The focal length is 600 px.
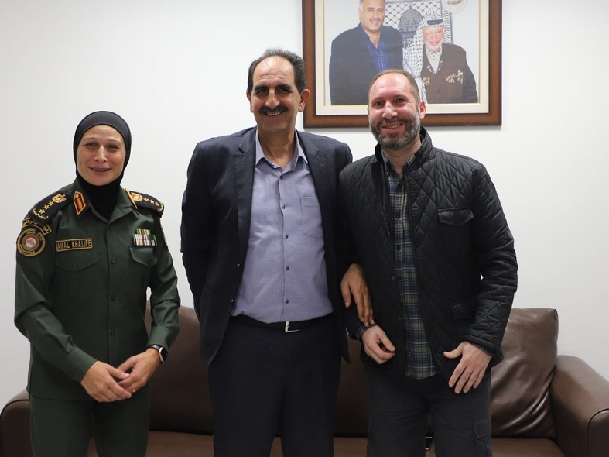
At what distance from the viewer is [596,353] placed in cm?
271

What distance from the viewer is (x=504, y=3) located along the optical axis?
264cm

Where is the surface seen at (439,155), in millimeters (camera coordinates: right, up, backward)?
(386, 210, -1728)

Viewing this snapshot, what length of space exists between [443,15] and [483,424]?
69.4 inches

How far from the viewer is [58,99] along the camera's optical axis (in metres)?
2.77

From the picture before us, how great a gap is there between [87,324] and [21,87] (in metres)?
1.62

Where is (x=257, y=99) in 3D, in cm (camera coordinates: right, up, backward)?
(-14, 38, -176)

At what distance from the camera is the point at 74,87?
277cm

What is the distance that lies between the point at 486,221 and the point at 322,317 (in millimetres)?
555

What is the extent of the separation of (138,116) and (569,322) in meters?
2.17

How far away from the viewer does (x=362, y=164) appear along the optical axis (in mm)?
1817

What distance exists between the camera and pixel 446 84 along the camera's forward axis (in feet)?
8.74

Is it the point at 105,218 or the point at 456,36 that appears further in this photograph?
the point at 456,36

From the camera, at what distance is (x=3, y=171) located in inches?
110

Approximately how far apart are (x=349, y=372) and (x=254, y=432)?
2.77 ft

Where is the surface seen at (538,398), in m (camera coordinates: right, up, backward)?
(0.95, -0.69, -2.44)

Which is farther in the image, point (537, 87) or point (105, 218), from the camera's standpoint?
point (537, 87)

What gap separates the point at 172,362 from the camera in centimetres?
255

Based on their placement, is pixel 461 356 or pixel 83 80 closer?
pixel 461 356

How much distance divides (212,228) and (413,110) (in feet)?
2.32

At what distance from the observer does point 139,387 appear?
65.2 inches
